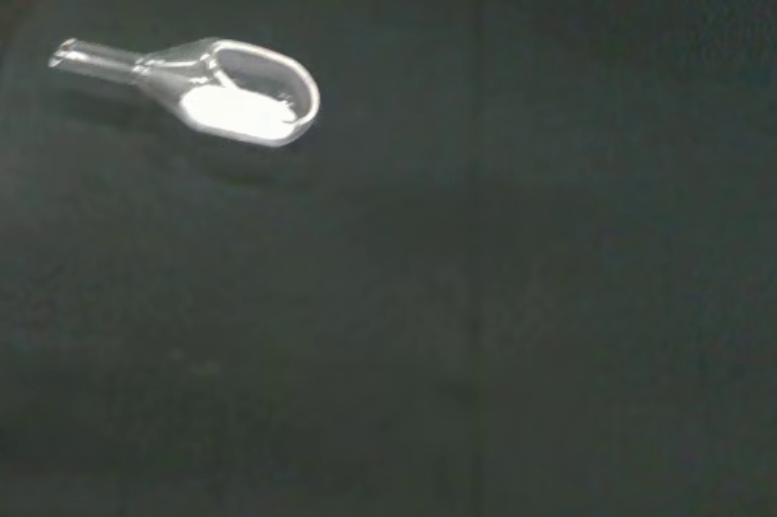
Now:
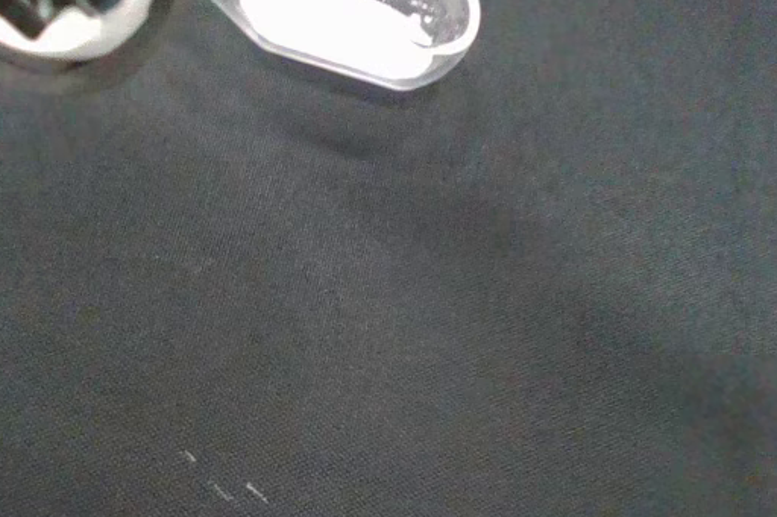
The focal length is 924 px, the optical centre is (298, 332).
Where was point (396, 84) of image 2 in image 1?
[274, 142]
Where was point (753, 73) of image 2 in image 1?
[488, 115]
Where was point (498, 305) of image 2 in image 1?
[342, 261]
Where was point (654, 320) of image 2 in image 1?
[430, 261]
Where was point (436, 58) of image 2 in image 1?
[296, 126]
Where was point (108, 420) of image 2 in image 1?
[133, 338]
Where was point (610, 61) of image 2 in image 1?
[402, 116]
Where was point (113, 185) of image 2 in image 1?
[119, 214]
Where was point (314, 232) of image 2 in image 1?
[235, 230]
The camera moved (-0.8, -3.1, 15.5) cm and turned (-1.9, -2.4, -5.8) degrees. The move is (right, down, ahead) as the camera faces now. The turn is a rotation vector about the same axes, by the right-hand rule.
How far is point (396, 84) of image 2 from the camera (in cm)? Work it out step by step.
Match in image 1: (274, 142)
Lens distortion: small
Corrected for the turn = (274, 142) rotated by (1.9, 2.4, 5.8) degrees = (334, 110)
Parallax in x = 334 - 396 = -62 px
Pixels from centre = 334 - 298 = 36 px
Depth = (focal length · move right - pixels from centre · move ahead) / parallax = (924 · (-0.8) - 36 · 15.5) / (-62) = (-739.2 - 558) / (-62) = -1297.2 / (-62) = 20.9 cm
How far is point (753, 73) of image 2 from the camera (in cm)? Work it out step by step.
Match in image 1: (488, 115)
Lens distortion: small
Corrected for the turn = (488, 115) rotated by (1.9, 2.4, 5.8) degrees = (553, 103)
Parallax in x = 553 - 753 = -200 px
Pixels from centre = 553 - 298 = 255 px
Depth = (focal length · move right - pixels from centre · move ahead) / parallax = (924 · (-0.8) - 255 · 15.5) / (-200) = (-739.2 - 3952.5) / (-200) = -4691.7 / (-200) = 23.5 cm
